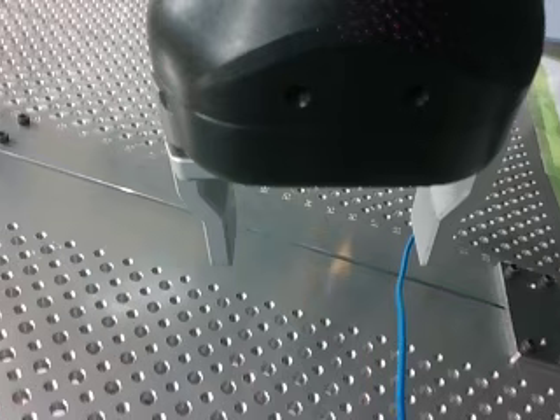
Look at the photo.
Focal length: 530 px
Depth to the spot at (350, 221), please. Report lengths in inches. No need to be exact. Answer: 18 in
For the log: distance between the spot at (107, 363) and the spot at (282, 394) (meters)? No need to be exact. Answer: 0.10 m
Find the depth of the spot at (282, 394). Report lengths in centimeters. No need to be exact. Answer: 31 cm
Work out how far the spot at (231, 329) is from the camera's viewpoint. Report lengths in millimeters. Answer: 337 mm
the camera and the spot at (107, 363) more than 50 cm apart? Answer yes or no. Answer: No
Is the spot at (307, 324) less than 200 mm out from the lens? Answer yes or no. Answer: No
